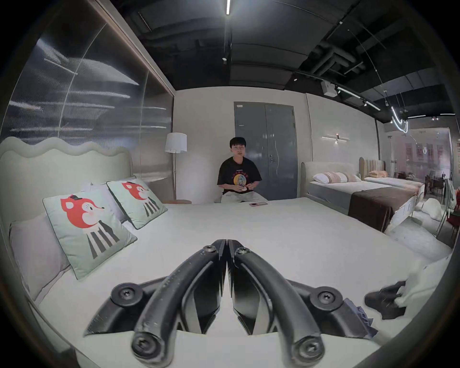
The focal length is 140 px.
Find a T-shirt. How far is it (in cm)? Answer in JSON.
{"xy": [232, 173], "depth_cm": 165.7}
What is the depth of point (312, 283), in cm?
30.7
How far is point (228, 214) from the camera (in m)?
1.01
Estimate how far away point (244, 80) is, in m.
2.45
